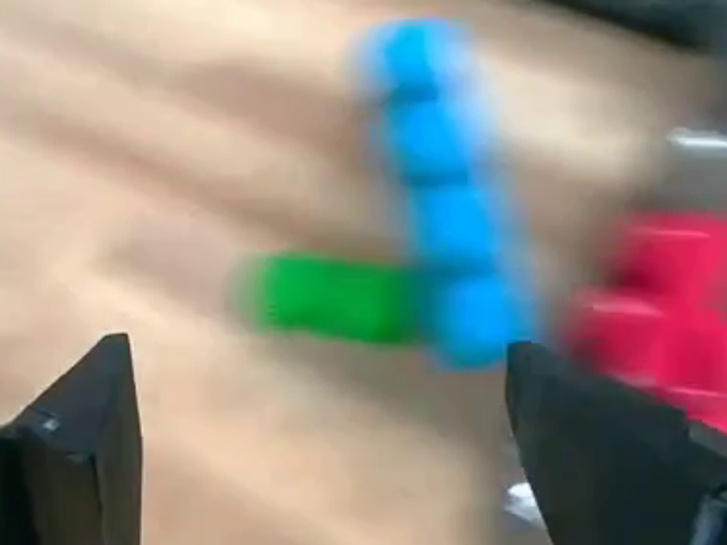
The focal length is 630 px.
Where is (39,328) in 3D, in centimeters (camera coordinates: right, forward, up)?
(-15.3, 28.9, -2.7)

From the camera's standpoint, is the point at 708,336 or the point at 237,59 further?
the point at 237,59

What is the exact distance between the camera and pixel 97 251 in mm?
289

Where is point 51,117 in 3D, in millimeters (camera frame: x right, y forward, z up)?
(-155, 302, 77)

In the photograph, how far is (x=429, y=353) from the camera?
0.857 ft

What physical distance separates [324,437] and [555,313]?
0.106 m

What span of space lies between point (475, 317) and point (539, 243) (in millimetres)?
73

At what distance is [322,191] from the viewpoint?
276mm

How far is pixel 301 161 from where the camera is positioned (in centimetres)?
27.9

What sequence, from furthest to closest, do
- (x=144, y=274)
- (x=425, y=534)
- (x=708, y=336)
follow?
(x=144, y=274) → (x=425, y=534) → (x=708, y=336)

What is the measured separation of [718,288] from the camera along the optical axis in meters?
0.210

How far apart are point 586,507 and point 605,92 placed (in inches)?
8.70

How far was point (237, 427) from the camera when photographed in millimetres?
269

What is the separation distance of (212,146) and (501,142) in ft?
0.423

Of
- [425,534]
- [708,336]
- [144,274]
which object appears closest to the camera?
[708,336]

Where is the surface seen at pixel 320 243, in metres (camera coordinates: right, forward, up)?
(-0.019, 0.274, 0.013)

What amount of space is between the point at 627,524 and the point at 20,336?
0.951 ft

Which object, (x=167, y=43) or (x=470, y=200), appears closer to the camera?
(x=470, y=200)

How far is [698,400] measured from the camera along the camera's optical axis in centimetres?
20.3

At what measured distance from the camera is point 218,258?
0.918ft

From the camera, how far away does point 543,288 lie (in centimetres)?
25.8

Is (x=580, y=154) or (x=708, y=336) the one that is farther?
(x=580, y=154)

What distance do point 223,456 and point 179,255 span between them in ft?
0.299
